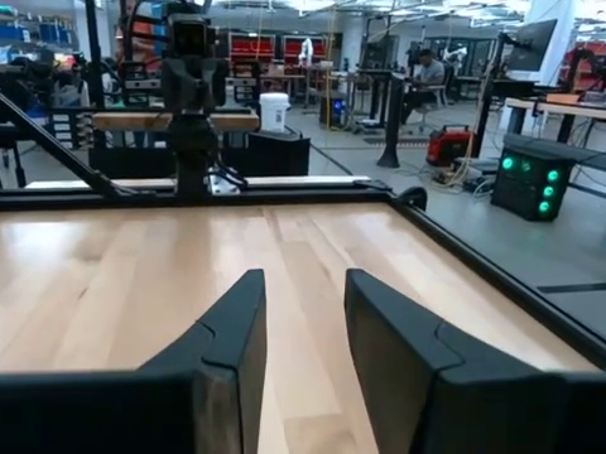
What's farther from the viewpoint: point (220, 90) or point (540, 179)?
point (540, 179)
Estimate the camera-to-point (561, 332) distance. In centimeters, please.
42.3 centimetres
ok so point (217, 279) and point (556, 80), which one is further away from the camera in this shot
point (556, 80)
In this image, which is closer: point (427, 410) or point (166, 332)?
point (427, 410)
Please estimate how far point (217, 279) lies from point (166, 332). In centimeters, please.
11.5 centimetres
